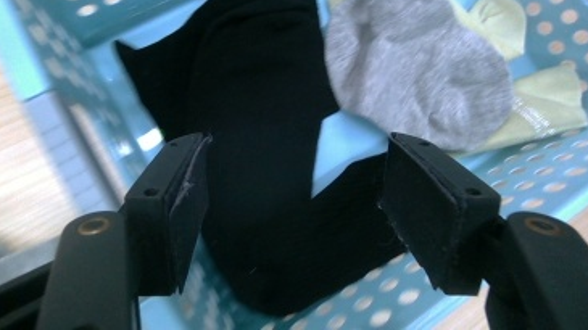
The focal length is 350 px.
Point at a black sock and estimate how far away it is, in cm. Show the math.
Pixel: (260, 105)
Endpoints: (206, 1), (338, 288)
Size in the image = sqrt((338 - 206)^2 + (288 - 1)^2) = 316 px
True size ≈ 17.4 cm
Depth = focal length * true size / size in the image = 350 * 17.4 / 316 = 19.3 cm
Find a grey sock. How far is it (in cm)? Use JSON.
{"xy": [413, 71], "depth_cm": 20.9}
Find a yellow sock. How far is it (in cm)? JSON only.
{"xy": [558, 95], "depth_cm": 22.0}
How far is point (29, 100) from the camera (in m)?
0.12
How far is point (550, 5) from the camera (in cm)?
22.5
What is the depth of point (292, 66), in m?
0.21
